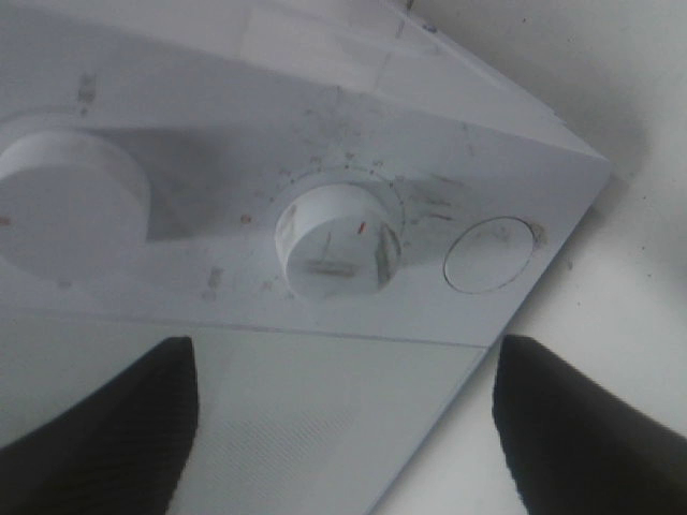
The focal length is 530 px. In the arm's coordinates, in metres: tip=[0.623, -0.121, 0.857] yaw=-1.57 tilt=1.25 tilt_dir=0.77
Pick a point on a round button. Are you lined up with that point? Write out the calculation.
Round button: pixel (492, 252)
Where the gripper would land if lowered vertically: (675, 398)
Offset right in the image ≈ -0.028 m
Offset up in the image ≈ 0.051 m
Image right, in the arm's axes = (cos(yaw), sin(yaw)) = (cos(-1.57), sin(-1.57)) = (0.001, -1.000)
Image up, in the arm's axes = (-sin(yaw), cos(yaw)) = (1.000, 0.001)
Move = offset right × image right + offset up × image up = -0.028 × (0.001, -1.000) + 0.051 × (1.000, 0.001) = (0.051, 0.028) m
Goal = tip + move = (0.623, -0.121) + (0.051, 0.028) = (0.674, -0.093) m
Distance to move = √(0.051² + 0.028²) = 0.058 m
Lined up (within 0.02 m)? 0.058 ≥ 0.02, so no
